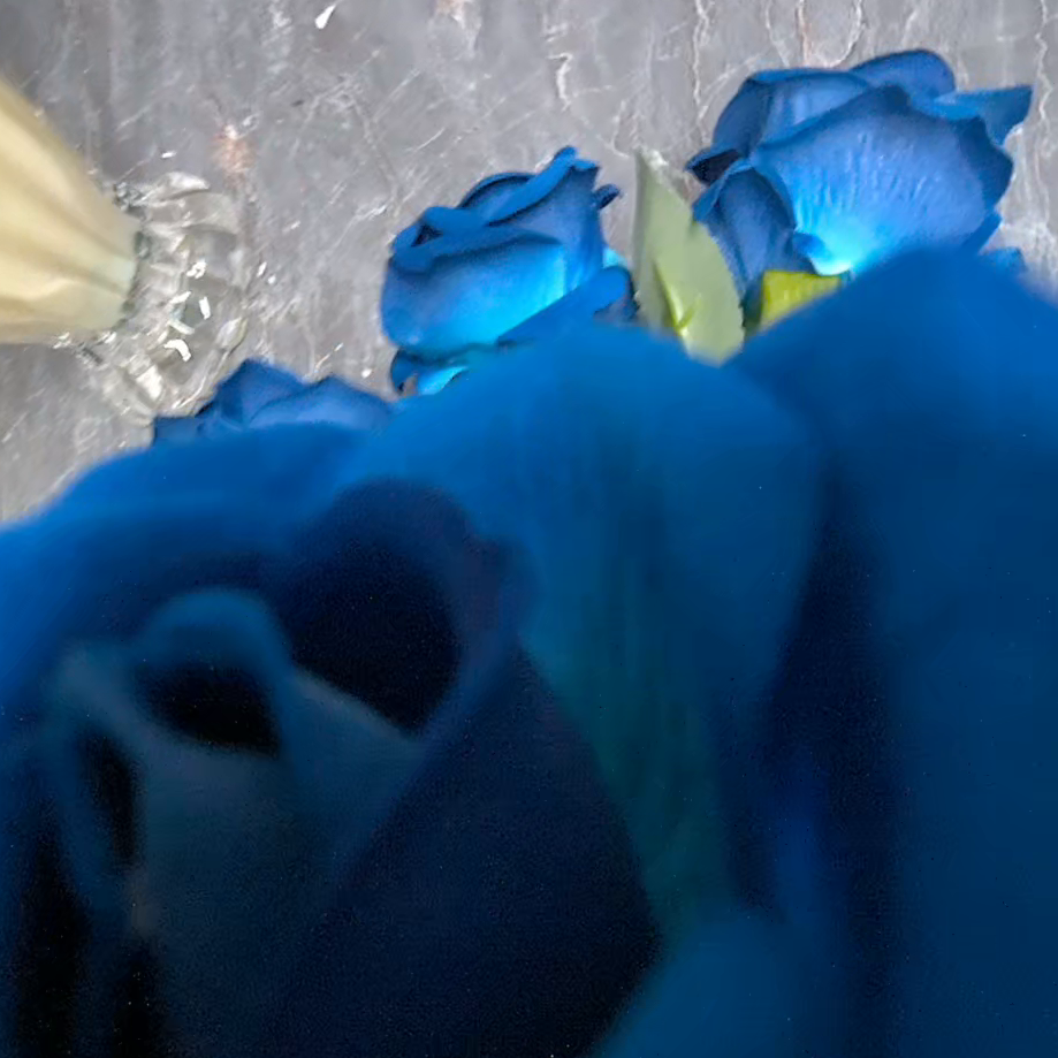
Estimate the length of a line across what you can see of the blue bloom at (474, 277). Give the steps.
Physical size ≈ 5.5 cm
Edge pixels: (381, 311), (601, 232)
Size in the image = √((601 - 381)² + (311 - 232)²) = 234 px
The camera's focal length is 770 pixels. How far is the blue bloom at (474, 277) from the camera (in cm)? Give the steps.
Depth = focal length × physical size / size in the image = 770 × 5.5 / 234 = 18.1 cm
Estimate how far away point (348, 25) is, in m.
0.274
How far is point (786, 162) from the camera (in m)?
0.140
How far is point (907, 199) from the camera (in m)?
0.139
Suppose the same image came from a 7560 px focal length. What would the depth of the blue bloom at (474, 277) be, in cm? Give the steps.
Depth = focal length × physical size / size in the image = 7560 × 5.5 / 234 = 177.7 cm
